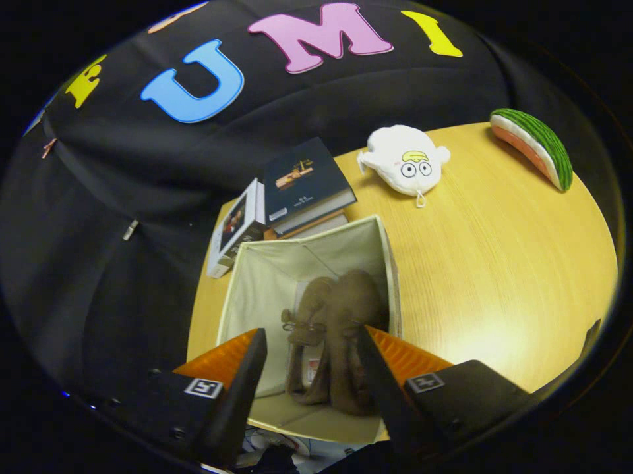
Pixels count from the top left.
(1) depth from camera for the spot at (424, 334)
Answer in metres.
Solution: I'd say 0.262 metres.
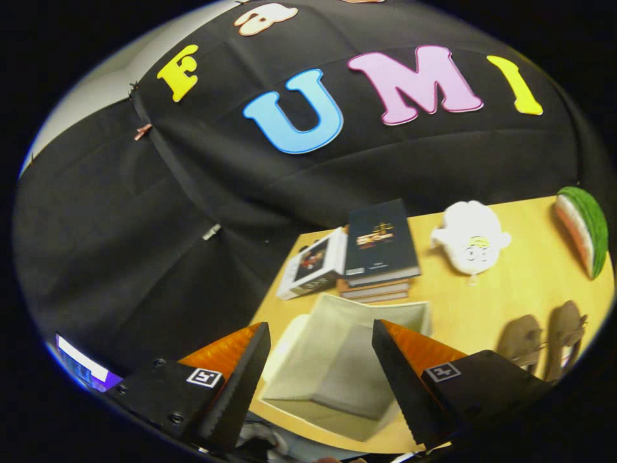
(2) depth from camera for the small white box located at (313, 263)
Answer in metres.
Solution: I'd say 0.563 metres.
